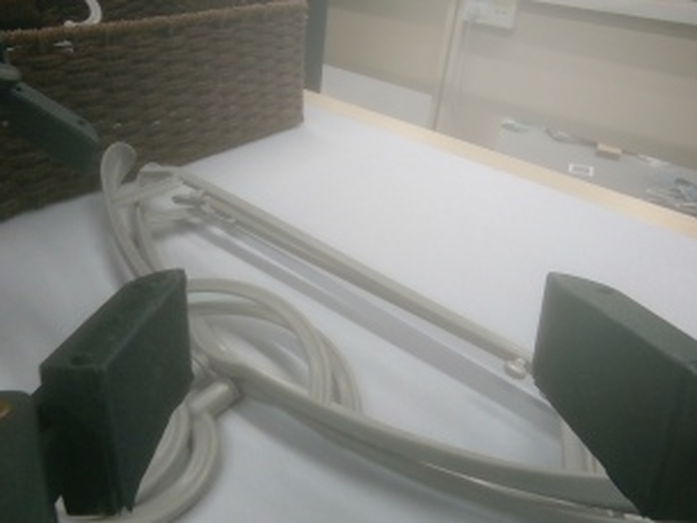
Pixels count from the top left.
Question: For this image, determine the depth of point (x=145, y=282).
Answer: 90 mm

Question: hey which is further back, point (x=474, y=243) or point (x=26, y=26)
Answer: Point (x=26, y=26)

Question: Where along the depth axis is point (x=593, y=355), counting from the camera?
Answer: 88 mm

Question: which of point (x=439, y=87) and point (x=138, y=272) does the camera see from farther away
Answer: Point (x=439, y=87)

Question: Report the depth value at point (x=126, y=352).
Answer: 70 mm

